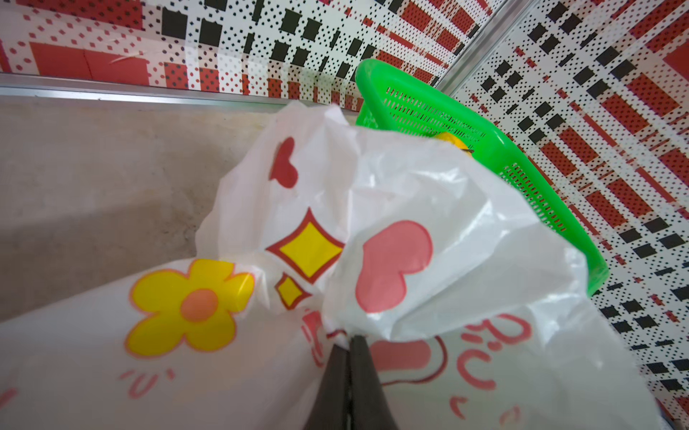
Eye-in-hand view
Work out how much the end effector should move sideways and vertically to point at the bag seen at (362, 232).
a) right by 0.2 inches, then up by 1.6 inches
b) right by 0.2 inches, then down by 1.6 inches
a
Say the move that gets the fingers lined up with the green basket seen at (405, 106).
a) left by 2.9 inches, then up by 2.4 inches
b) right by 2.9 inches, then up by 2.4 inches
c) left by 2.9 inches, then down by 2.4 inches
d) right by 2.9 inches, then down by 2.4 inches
b
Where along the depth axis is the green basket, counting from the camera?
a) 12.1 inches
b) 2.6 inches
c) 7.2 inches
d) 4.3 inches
a
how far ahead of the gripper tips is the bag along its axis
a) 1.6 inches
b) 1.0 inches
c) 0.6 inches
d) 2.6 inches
c
